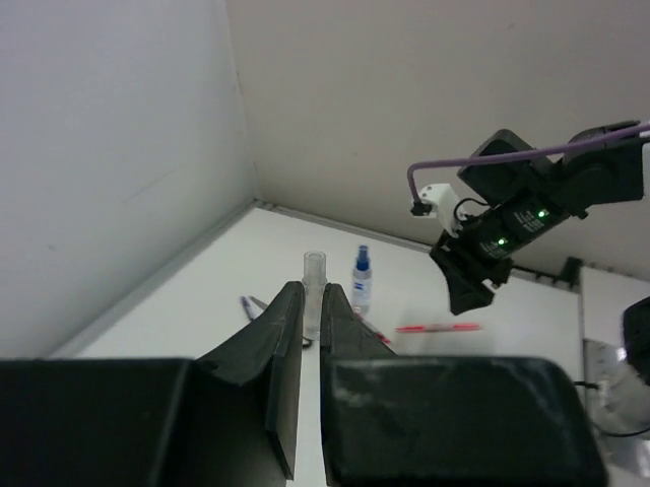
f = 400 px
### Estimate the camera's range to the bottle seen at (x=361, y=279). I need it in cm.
63

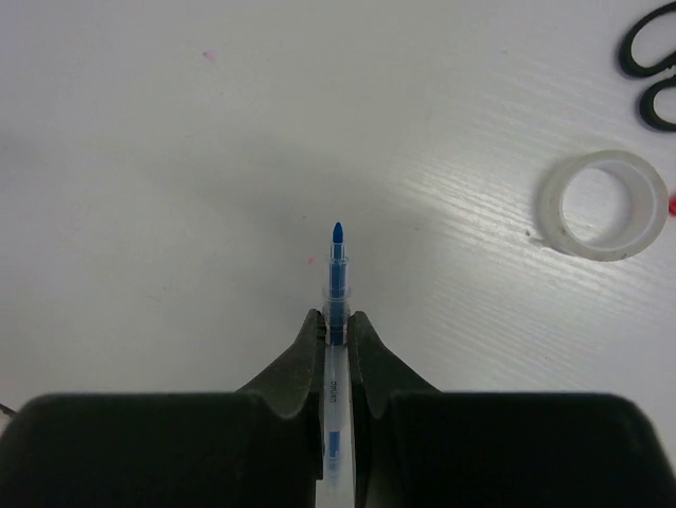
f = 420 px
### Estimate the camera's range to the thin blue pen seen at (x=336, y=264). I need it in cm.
13

